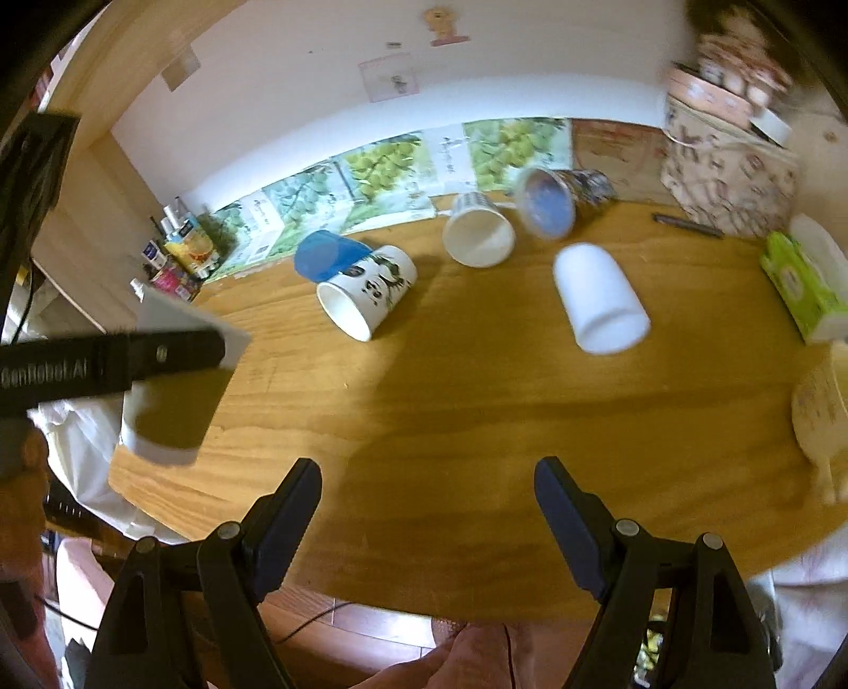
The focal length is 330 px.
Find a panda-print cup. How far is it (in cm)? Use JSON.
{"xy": [366, 293], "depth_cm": 28.5}
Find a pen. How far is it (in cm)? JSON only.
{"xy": [687, 224], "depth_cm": 29.5}
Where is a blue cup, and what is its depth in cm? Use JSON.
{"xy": [326, 254], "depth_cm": 34.8}
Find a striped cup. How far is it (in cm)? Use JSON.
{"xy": [477, 230], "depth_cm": 31.0}
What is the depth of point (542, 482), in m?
0.11
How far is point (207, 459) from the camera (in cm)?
30.8
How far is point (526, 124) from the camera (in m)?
0.35
